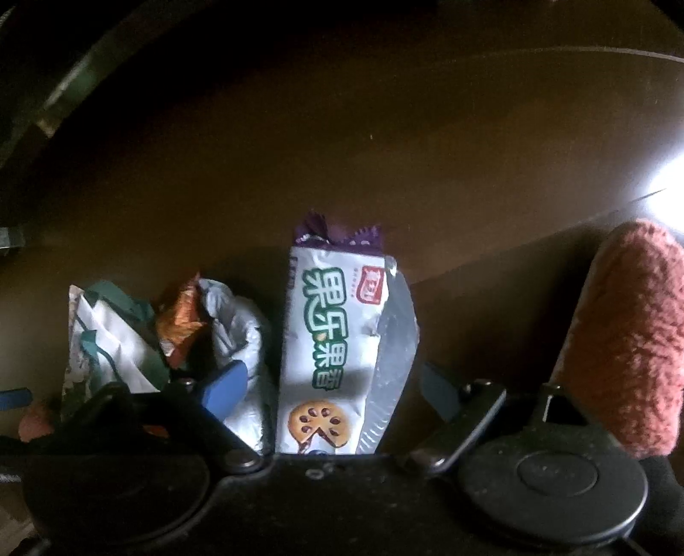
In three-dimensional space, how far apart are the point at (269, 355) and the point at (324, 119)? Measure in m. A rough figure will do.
They're about 0.16 meters apart.
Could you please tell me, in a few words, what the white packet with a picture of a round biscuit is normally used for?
Holding biscuits
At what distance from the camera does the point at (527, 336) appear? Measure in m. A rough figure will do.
It's 0.20 meters away.
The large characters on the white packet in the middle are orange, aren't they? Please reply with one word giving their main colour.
Green
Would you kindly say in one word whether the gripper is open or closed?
Open
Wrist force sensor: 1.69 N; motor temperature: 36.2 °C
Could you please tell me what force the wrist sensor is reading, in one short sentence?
The wrist force sensor reads 1.69 N.
